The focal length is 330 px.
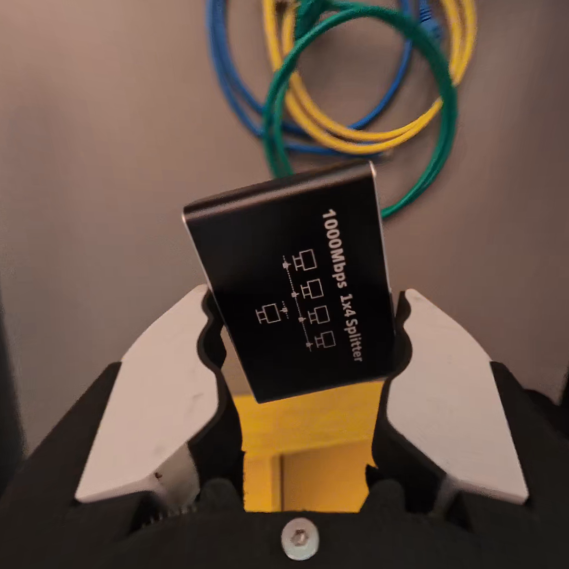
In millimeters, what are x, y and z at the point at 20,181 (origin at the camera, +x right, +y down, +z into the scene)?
(-187, -72, 260)

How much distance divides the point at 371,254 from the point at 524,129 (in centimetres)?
30.6

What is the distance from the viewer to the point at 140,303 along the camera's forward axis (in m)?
0.286

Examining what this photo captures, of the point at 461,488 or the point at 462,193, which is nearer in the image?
the point at 461,488

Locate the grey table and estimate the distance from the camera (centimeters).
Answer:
[89, 89], 25.6 centimeters

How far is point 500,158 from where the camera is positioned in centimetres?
30.5

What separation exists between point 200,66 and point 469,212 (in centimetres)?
26.2

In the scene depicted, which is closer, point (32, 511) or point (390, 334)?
point (32, 511)

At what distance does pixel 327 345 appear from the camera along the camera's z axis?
0.124 meters

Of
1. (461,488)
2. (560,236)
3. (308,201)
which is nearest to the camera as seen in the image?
(461,488)

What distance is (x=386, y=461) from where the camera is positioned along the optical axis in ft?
0.225

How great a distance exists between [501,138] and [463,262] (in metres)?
0.117

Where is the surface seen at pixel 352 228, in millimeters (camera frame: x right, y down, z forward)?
(23, -18, 106)

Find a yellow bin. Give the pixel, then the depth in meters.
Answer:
(300, 448), 0.215 meters

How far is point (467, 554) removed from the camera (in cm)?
4.3

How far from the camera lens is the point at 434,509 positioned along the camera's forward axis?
0.059m

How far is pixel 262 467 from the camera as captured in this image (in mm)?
256

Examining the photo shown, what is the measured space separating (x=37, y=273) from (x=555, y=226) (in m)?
0.479

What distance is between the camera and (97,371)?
29.0 centimetres
